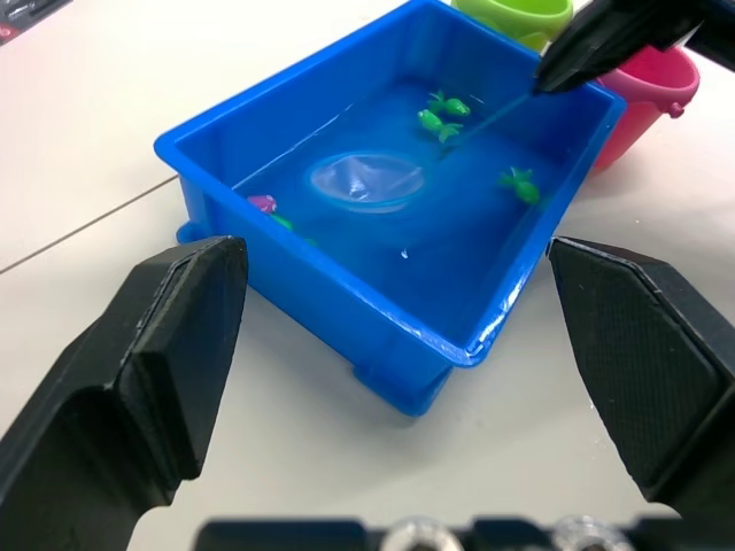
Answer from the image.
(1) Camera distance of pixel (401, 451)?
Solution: 23.2cm.
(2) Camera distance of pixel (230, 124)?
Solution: 25.3cm.
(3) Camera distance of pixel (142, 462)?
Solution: 6.2cm.
